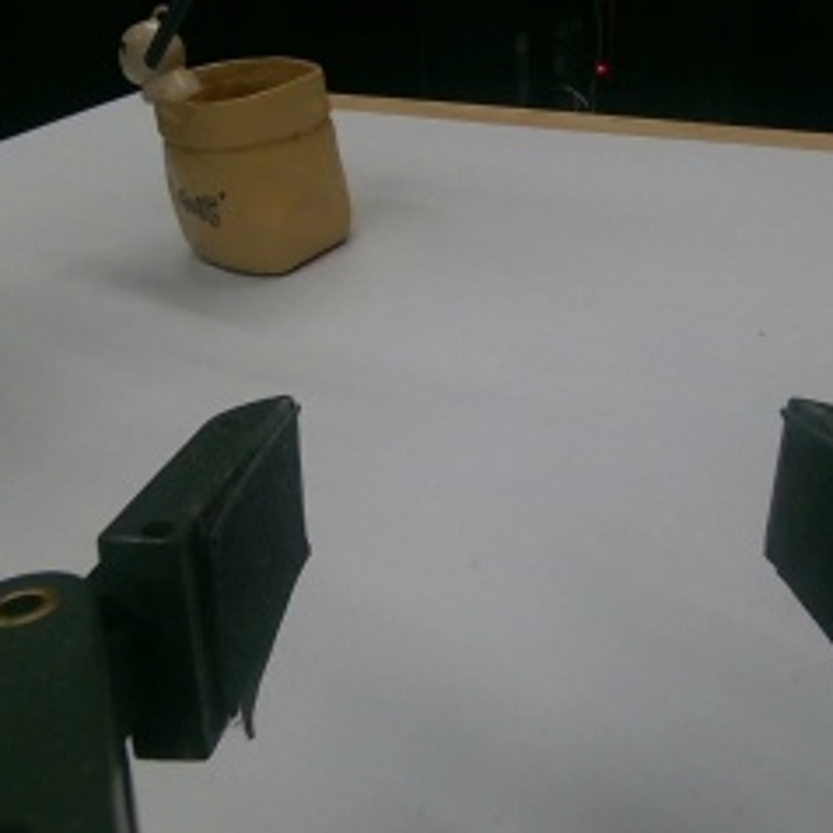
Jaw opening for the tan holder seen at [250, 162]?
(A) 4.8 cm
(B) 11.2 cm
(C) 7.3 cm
(C)
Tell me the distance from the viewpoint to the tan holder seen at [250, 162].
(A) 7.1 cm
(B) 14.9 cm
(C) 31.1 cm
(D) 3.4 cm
(C)
